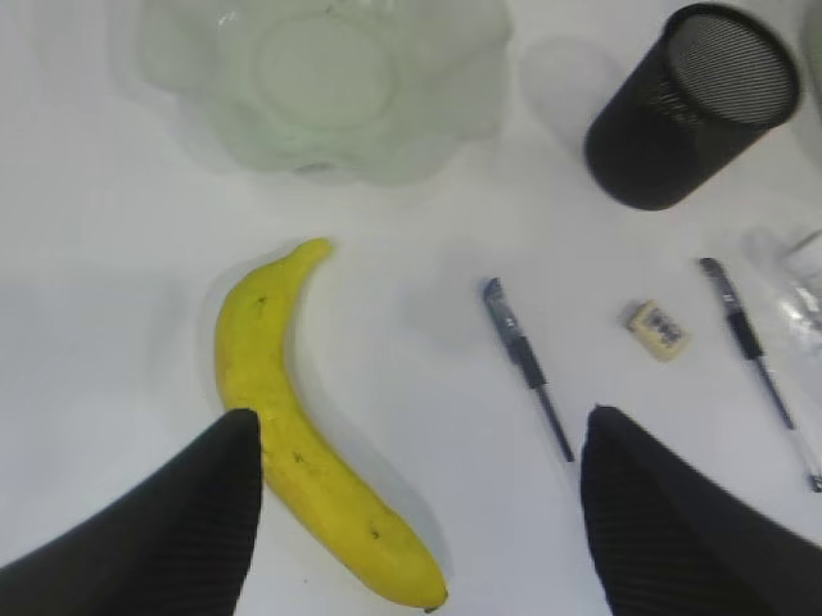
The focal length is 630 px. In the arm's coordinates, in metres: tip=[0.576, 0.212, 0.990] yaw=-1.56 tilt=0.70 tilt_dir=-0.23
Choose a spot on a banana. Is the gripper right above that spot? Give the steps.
Banana: at (315, 462)
Going straight down, the gripper lands at: (336, 479)
Gap right in the image ≈ -0.010 m
Gap up in the image ≈ 0.008 m
Image right, in the arm's axes = (cos(yaw), sin(yaw)) = (cos(-1.56), sin(-1.56)) = (0.011, -1.000)
Image up, in the arm's axes = (-sin(yaw), cos(yaw)) = (1.000, 0.011)
Move = gap right × image right + gap up × image up = -0.010 × (0.011, -1.000) + 0.008 × (1.000, 0.011) = (0.008, 0.010) m
Target = tip + move = (0.576, 0.212) + (0.008, 0.010) = (0.584, 0.222) m
Distance to move = √(0.008² + 0.010²) = 0.013 m
Lined up (within 0.02 m)? 0.013 < 0.02, so yes
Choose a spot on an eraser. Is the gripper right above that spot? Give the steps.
Eraser: at (658, 331)
Going straight down, the gripper lands at: (336, 479)
Gap right in the image ≈ 0.193 m
Gap up in the image ≈ 0.089 m
Image right, in the arm's axes = (cos(yaw), sin(yaw)) = (cos(-1.56), sin(-1.56)) = (0.011, -1.000)
Image up, in the arm's axes = (-sin(yaw), cos(yaw)) = (1.000, 0.011)
Move = gap right × image right + gap up × image up = 0.193 × (0.011, -1.000) + 0.089 × (1.000, 0.011) = (0.091, -0.192) m
Target = tip + move = (0.576, 0.212) + (0.091, -0.192) = (0.667, 0.020) m
Distance to move = √(0.091² + (-0.192)²) = 0.212 m
Lined up (within 0.02 m)? 0.212 ≥ 0.02, so no
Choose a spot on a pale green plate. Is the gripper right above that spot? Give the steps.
Pale green plate: at (320, 84)
Going straight down, the gripper lands at: (336, 479)
Gap right in the image ≈ -0.017 m
Gap up in the image ≈ 0.242 m
Image right, in the arm's axes = (cos(yaw), sin(yaw)) = (cos(-1.56), sin(-1.56)) = (0.011, -1.000)
Image up, in the arm's axes = (-sin(yaw), cos(yaw)) = (1.000, 0.011)
Move = gap right × image right + gap up × image up = -0.017 × (0.011, -1.000) + 0.242 × (1.000, 0.011) = (0.242, 0.020) m
Target = tip + move = (0.576, 0.212) + (0.242, 0.020) = (0.818, 0.232) m
Distance to move = √(0.242² + 0.020²) = 0.243 m
Lined up (within 0.02 m)? 0.243 ≥ 0.02, so no
